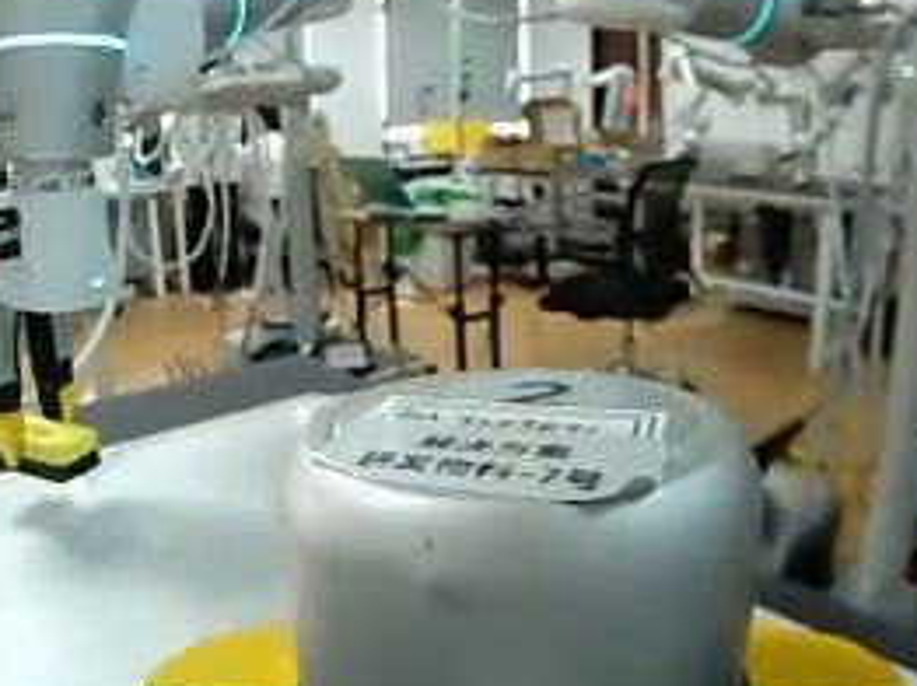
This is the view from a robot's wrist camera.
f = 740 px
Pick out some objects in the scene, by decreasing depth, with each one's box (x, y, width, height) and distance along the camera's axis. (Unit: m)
laptop: [340, 154, 76, 60]; 2.659 m
black office chair: [539, 150, 157, 224]; 2.547 m

